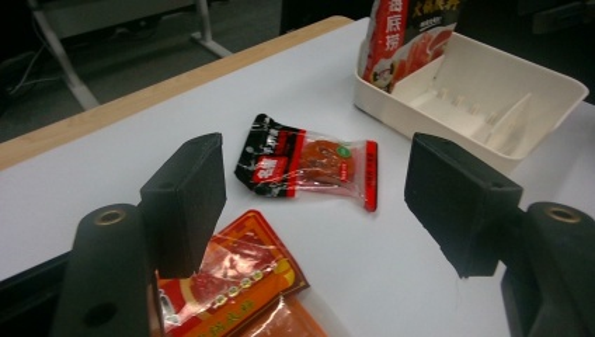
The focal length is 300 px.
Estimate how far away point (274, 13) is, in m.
2.308
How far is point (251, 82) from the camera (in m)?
0.466
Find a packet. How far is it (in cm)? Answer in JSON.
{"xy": [293, 159], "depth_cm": 33.4}
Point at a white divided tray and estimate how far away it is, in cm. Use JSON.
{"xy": [484, 100], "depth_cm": 42.0}
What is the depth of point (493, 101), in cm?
41.3
